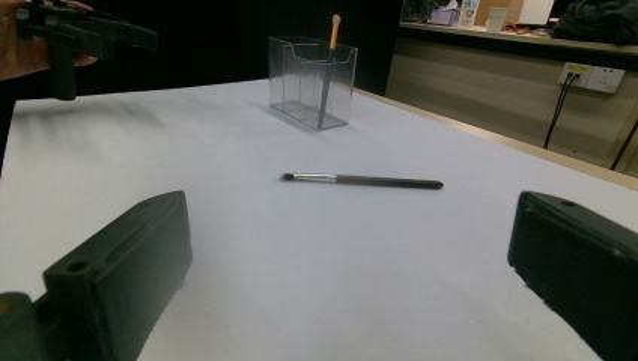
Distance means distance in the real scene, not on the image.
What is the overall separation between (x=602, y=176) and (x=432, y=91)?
4.331ft

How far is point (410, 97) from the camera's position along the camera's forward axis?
1.722m

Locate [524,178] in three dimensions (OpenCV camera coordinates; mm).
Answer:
(214, -2, 339)

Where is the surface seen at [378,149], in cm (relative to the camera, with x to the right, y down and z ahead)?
(7.0, -3.6, 38.4)

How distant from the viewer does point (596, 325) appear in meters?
0.064

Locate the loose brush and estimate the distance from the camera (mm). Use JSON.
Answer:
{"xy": [363, 181], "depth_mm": 309}

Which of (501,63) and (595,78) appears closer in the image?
(595,78)

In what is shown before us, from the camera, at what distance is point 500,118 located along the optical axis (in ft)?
4.671

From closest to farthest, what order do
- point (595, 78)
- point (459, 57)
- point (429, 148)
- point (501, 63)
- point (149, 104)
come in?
point (429, 148), point (149, 104), point (595, 78), point (501, 63), point (459, 57)

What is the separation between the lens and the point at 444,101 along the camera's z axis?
159.0 cm

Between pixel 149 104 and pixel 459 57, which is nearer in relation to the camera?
pixel 149 104

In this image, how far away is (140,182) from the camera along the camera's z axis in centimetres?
29.4

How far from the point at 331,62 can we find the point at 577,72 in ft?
4.003

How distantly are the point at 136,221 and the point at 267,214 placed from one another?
0.198m

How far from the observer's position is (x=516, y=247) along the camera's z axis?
83 millimetres

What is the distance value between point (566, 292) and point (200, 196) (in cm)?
26.0

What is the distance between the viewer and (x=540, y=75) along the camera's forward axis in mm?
1267

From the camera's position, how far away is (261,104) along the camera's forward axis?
518mm
